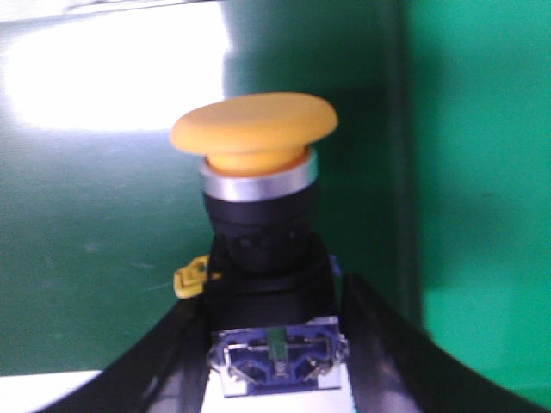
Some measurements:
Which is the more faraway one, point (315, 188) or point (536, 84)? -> Point (536, 84)
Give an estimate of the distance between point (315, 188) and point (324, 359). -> 4.2 cm
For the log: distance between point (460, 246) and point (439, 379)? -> 16.3 cm
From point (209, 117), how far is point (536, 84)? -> 17.0 cm
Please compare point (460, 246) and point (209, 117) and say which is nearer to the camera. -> Point (209, 117)
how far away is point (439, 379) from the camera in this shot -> 6.8 cm
